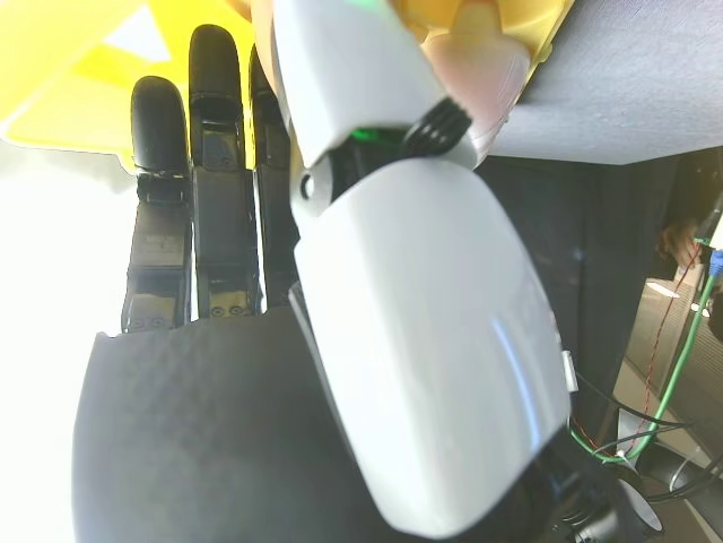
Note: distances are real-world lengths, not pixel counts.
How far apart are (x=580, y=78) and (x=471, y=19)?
5.89 inches

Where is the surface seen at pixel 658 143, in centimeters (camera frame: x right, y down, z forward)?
(31.4, -14.9, 36.9)

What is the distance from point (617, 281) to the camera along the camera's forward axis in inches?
32.35

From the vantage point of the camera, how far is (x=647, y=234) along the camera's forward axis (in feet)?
2.56

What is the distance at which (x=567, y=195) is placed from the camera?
2.471 ft

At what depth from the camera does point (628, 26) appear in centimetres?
14.9

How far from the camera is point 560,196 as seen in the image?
754 millimetres

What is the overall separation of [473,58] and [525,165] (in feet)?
2.32

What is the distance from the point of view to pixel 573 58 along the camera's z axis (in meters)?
0.19

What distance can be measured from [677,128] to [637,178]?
0.54m

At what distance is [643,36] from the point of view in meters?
0.15

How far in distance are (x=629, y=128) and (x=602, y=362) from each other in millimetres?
767

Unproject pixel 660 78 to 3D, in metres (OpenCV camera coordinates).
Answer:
(0.173, -0.119, 0.199)

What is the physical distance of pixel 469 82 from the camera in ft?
0.38

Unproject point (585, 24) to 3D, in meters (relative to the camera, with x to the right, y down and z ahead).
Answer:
(0.098, -0.114, 0.152)

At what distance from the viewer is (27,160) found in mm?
265
